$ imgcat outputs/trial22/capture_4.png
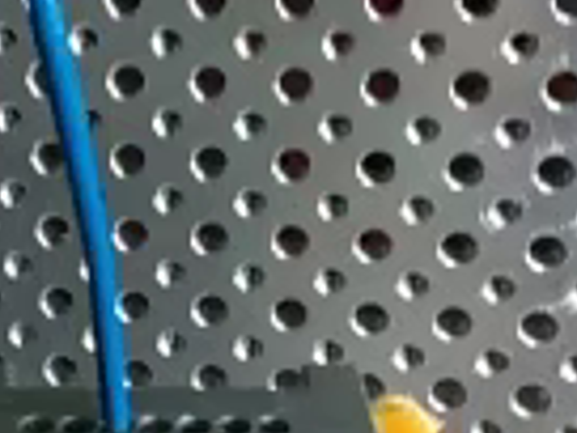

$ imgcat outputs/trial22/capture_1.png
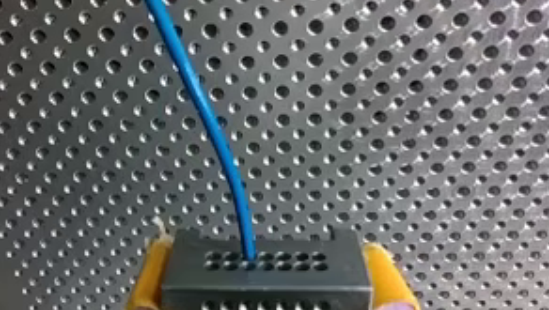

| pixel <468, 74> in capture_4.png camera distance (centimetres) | 30 |
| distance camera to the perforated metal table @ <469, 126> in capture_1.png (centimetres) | 36 |
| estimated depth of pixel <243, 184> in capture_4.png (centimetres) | 31 |
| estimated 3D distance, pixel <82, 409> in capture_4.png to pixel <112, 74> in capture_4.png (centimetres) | 20 |
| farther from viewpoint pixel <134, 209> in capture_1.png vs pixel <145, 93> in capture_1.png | pixel <134, 209> in capture_1.png |
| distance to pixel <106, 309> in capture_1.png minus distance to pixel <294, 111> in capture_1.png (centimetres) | 10 |
